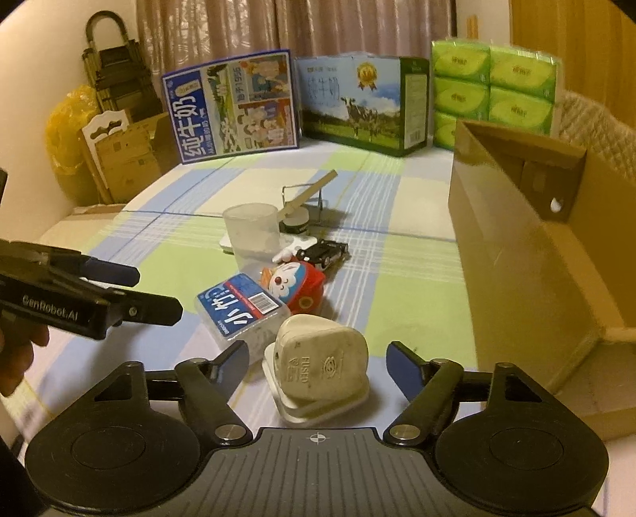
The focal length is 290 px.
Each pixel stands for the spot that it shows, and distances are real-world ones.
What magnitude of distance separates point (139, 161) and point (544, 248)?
136.2 cm

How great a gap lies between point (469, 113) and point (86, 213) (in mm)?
1680

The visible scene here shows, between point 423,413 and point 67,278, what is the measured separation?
0.163 m

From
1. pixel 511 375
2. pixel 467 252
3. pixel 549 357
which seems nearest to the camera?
pixel 511 375

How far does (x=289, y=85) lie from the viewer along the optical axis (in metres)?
0.501

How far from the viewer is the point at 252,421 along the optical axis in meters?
0.184

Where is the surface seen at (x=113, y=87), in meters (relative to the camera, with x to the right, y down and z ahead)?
(-1.233, -1.138, 1.214)

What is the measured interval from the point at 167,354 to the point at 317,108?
0.575m

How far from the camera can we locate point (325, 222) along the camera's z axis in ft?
1.210

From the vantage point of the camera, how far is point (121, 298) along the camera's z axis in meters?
0.136

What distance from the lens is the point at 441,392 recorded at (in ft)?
0.241

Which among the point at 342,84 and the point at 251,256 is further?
the point at 342,84

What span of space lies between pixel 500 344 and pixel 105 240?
0.534 meters

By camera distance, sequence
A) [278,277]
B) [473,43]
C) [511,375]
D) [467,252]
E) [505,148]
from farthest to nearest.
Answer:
1. [473,43]
2. [505,148]
3. [467,252]
4. [278,277]
5. [511,375]

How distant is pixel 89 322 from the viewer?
0.106m

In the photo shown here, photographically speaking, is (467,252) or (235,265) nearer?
(467,252)

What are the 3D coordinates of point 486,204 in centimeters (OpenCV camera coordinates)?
(13.3, -5.6, 20.2)

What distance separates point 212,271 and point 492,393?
29.9 centimetres

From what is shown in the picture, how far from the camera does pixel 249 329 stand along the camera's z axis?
0.195 meters

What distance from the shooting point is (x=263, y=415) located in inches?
7.39

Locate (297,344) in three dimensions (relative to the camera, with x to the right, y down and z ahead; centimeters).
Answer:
(-0.9, 3.4, 14.5)

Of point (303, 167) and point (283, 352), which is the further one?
point (303, 167)

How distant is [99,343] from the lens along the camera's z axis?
239mm
